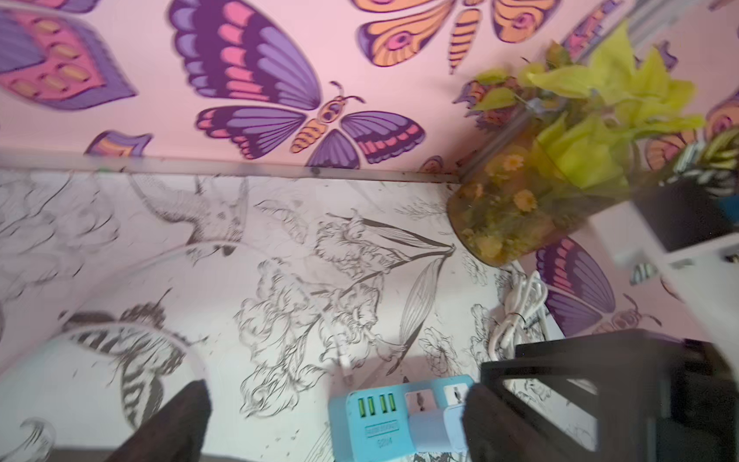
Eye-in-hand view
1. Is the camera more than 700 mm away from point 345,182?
No.
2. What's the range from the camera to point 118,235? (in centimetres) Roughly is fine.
22 cm.
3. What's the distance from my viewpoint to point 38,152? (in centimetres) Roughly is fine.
22 cm.
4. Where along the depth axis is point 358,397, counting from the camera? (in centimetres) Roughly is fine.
24 cm.
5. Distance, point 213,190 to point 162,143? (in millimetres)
69 mm.
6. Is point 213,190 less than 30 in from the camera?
Yes.
